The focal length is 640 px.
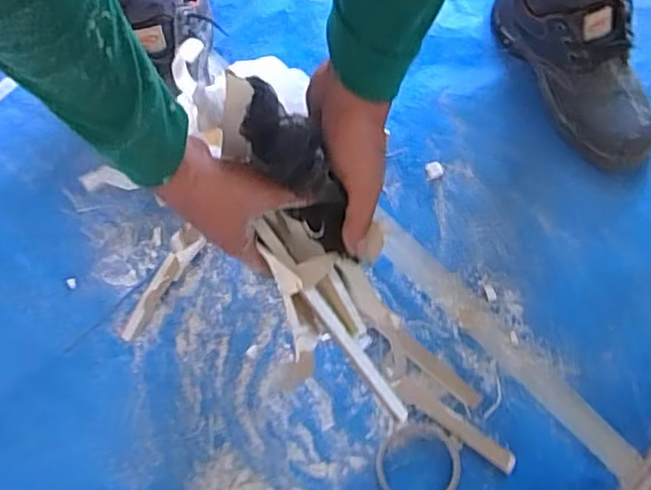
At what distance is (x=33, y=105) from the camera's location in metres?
0.83

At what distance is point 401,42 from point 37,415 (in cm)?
57.5

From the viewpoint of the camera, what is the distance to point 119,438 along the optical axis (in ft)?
2.29

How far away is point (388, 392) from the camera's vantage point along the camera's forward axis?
0.51 meters

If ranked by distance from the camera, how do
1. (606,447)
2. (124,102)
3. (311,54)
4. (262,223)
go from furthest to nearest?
1. (311,54)
2. (606,447)
3. (262,223)
4. (124,102)

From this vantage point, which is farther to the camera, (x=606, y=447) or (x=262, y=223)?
(x=606, y=447)

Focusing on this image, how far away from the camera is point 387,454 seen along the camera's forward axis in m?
0.69

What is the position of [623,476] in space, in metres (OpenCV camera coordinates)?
(0.309, 0.240, 0.657)

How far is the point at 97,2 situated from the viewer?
0.38 meters

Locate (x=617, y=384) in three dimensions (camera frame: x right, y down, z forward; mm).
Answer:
(315, 151, 686)

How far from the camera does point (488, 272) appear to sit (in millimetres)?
738

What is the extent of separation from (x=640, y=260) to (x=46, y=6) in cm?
65.2

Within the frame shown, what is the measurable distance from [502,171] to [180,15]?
0.42 m

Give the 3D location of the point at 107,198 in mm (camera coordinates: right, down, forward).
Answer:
(-264, -57, 786)

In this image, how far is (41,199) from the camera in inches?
31.08

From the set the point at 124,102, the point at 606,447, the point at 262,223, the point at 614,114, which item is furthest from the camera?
the point at 614,114

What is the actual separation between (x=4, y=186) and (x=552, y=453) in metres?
0.70

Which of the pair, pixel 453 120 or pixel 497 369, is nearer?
pixel 497 369

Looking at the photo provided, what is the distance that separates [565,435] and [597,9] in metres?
0.47

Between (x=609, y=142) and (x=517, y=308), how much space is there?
0.729 ft

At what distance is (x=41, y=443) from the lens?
0.71 metres

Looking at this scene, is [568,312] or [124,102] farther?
[568,312]

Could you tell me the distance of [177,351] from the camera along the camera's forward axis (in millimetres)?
727
